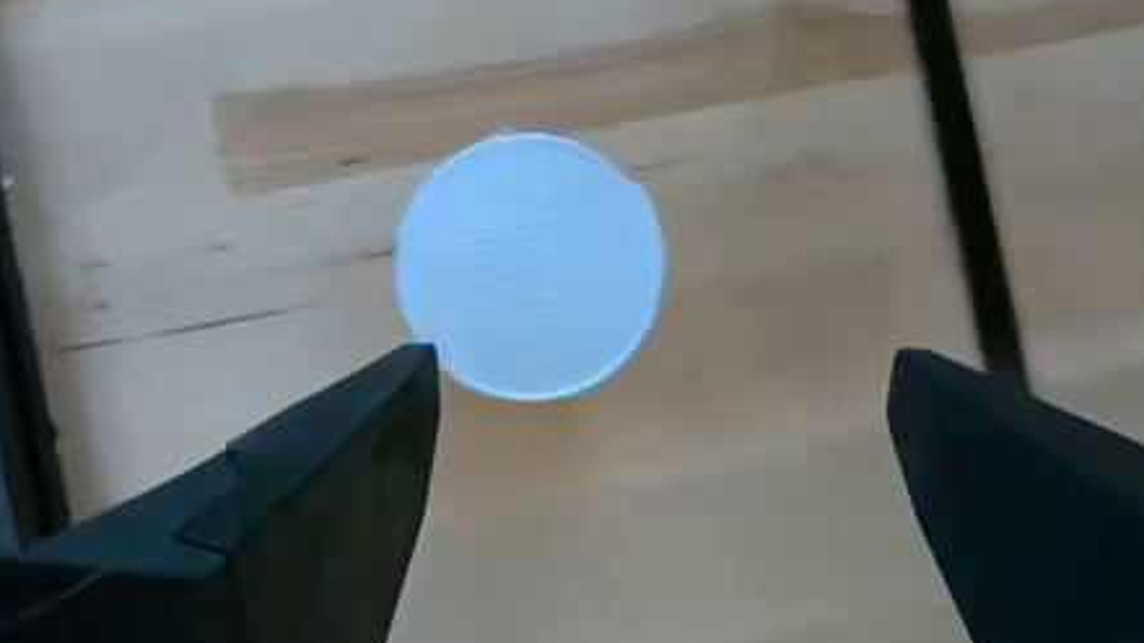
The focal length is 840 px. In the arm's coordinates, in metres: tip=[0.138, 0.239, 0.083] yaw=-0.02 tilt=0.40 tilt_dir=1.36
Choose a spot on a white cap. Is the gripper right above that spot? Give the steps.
White cap: pixel (533, 263)
Spot straight below the gripper: (646, 363)
Error right in the image ≈ -0.020 m
Error up in the image ≈ 0.018 m
Image right, in the arm's axes = (cos(yaw), sin(yaw)) = (cos(-0.02), sin(-0.02)) = (1.000, -0.020)
Image up, in the arm's axes = (-sin(yaw), cos(yaw)) = (0.020, 1.000)
Move = error right * image right + error up * image up = -0.020 * (1.000, -0.020) + 0.018 * (0.020, 1.000) = (-0.020, 0.018) m
Target = tip + move = (0.138, 0.239) + (-0.020, 0.018) = (0.118, 0.257) m
Distance to move = sqrt((-0.020)^2 + 0.018^2) = 0.027 m
Lined up (within 0.02 m)? 0.027 >= 0.02, so no
